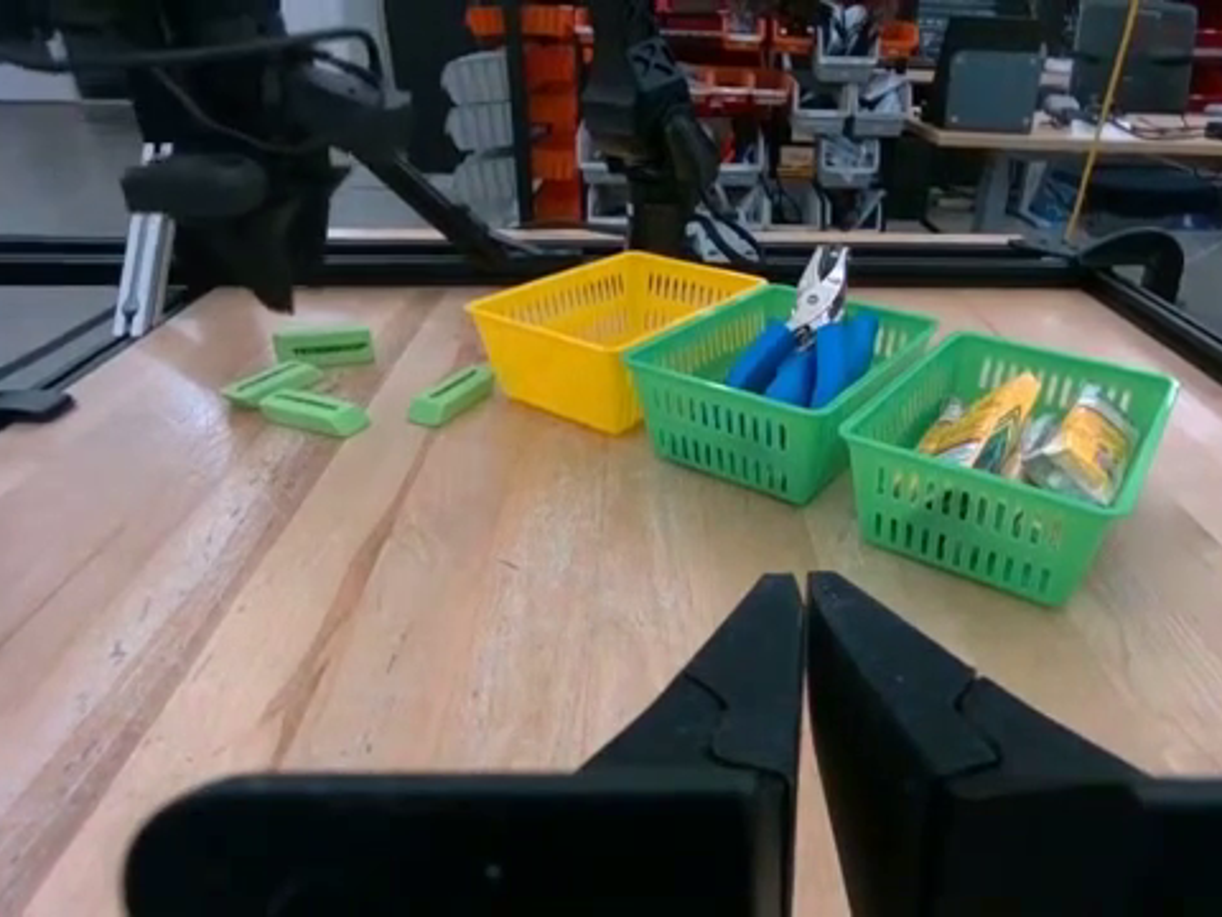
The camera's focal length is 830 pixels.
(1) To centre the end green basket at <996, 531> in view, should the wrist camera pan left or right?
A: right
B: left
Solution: A
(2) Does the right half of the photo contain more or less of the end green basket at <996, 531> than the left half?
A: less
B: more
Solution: B
